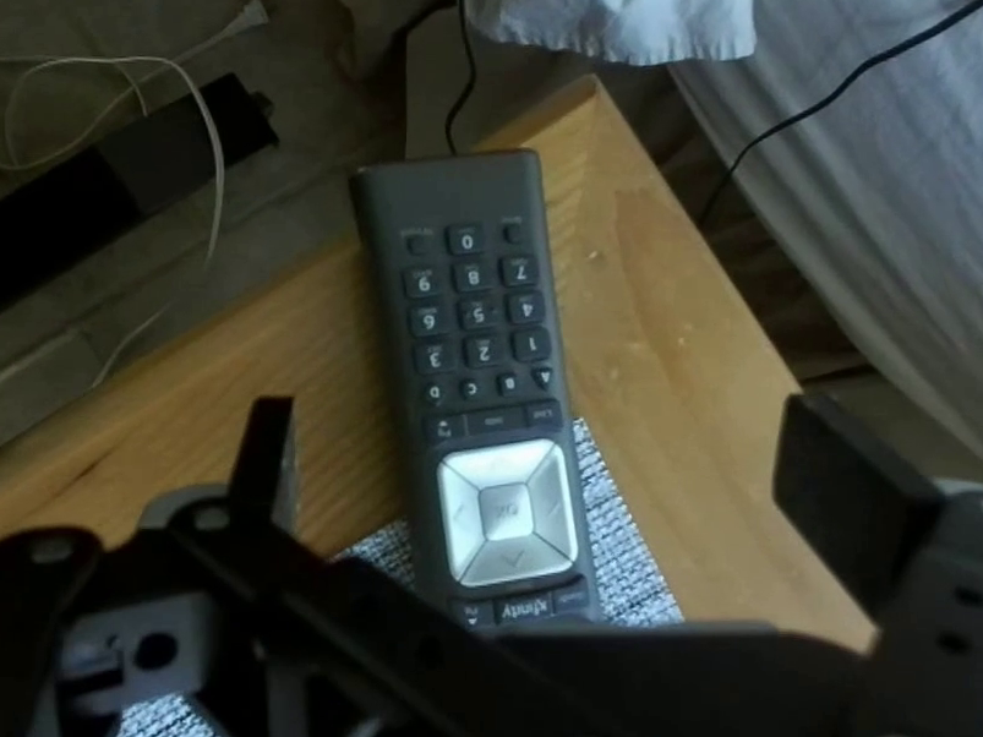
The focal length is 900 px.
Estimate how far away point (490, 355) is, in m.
0.233
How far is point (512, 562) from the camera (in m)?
0.230
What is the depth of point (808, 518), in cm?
15.0
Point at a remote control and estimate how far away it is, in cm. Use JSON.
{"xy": [451, 212], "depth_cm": 23.8}
